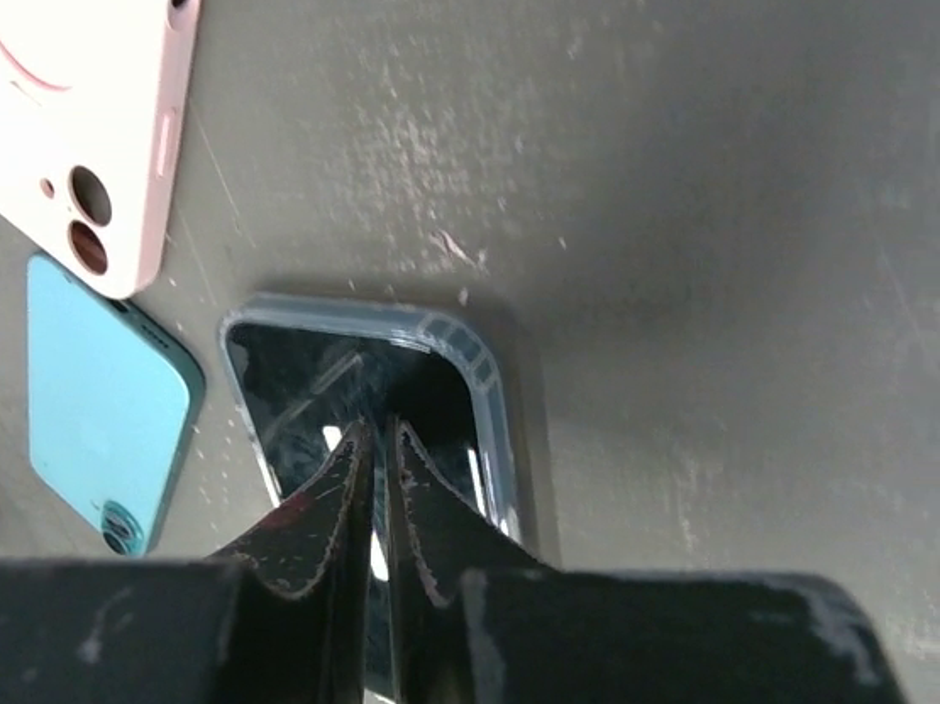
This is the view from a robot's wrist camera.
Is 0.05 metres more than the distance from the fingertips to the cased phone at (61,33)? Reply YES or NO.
NO
